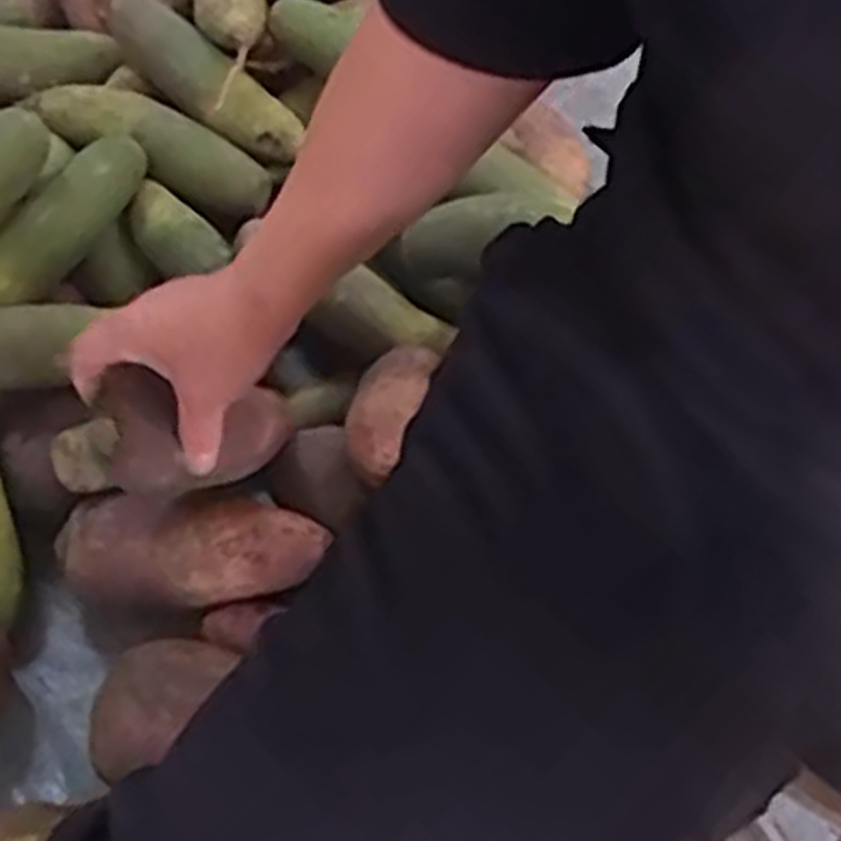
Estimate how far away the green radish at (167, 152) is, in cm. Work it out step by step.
Opposite edges: (49, 88), (268, 205)
True size ≈ 18.8 cm
Size in pixels = √((268 - 49)² + (205 - 88)²) = 248 px
Focal length ≈ 1110 px
Distance from the camera = focal length · true size / size in pixels = 1110 · 18.8 / 248 = 84.1 cm
